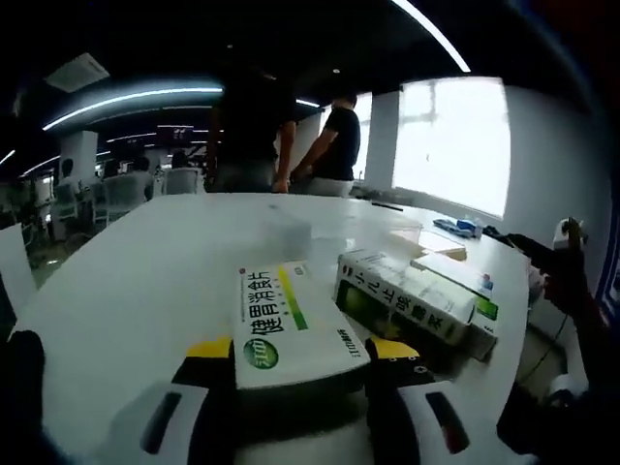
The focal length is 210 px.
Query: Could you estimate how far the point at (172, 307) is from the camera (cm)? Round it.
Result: 17cm
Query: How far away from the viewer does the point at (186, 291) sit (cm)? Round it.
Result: 20cm
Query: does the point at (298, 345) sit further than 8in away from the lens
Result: no
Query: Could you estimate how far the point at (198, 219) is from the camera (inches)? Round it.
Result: 19in
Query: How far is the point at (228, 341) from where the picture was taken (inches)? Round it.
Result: 4in
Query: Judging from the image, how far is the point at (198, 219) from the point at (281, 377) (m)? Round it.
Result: 0.50m
